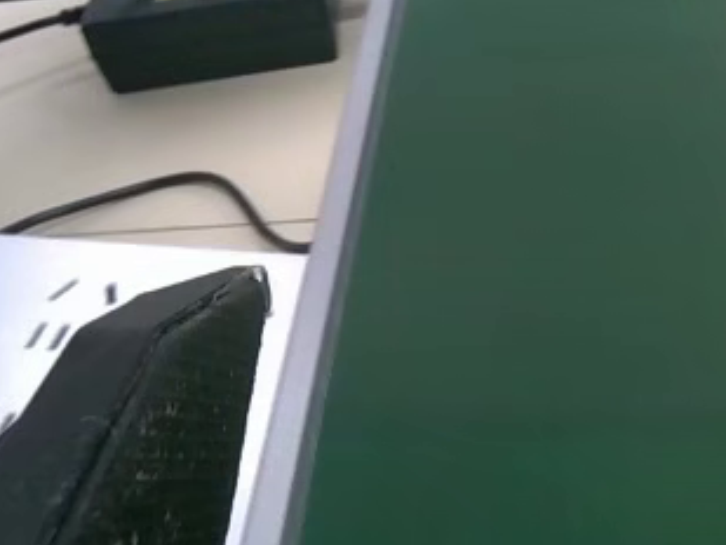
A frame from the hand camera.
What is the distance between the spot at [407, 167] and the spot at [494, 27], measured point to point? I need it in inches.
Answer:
Roughly 2.0 in.
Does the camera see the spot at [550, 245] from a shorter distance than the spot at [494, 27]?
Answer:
Yep
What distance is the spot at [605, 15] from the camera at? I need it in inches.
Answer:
Approximately 8.4 in.
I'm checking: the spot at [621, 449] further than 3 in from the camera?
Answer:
Yep
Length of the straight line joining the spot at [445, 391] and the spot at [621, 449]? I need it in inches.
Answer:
That's roughly 1.2 in.
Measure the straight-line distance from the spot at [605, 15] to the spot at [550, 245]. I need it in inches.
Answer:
The distance is about 3.0 in.
